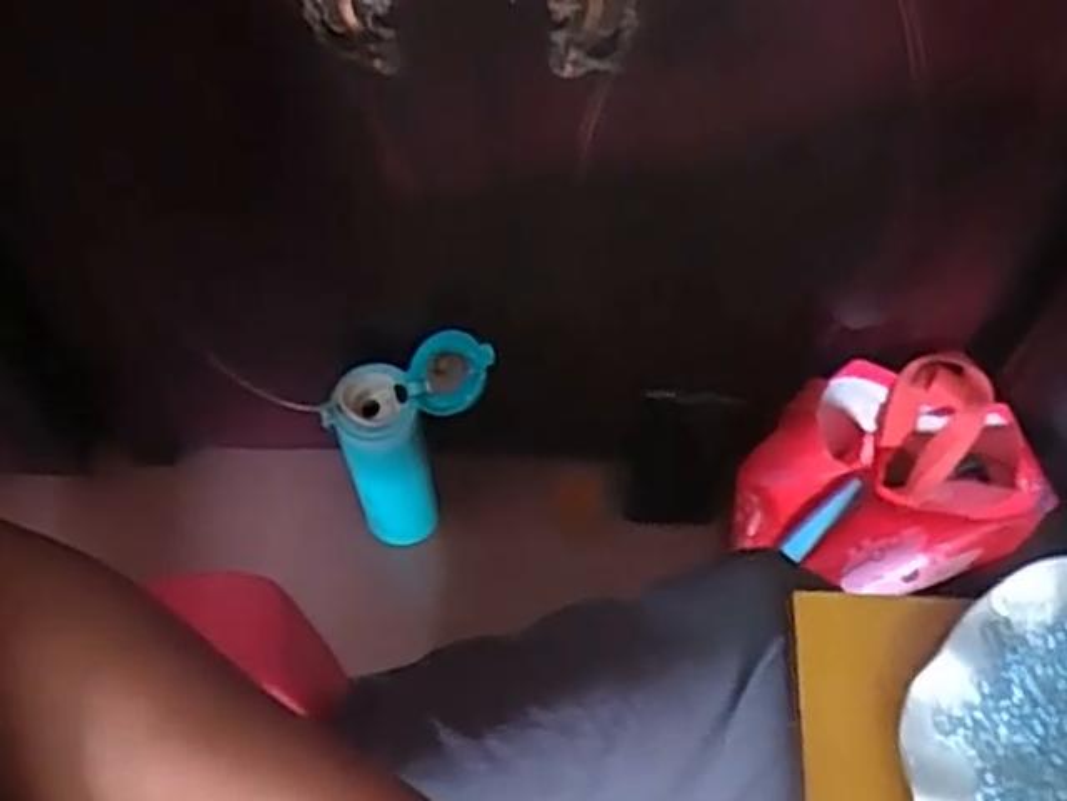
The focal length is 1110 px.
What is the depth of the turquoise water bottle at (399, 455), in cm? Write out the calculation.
Endpoints: (457, 330), (382, 543)
True size ≈ 17.7 cm
Size in the image = sqrt((457 - 382)^2 + (543 - 330)^2) = 226 px
Distance from the camera = focal length * true size / size in the image = 1110 * 17.7 / 226 = 86.9 cm
